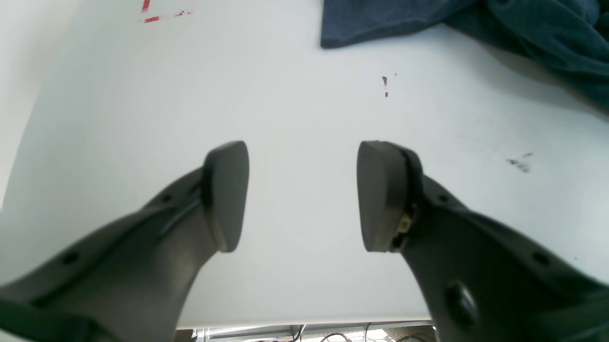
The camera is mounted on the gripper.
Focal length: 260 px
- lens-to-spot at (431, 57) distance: 235 millimetres
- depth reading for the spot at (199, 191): 82 millimetres
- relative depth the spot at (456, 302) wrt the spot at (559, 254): -94 millimetres
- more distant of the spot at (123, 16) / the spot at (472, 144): the spot at (123, 16)
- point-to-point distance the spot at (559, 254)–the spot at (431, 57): 181 millimetres
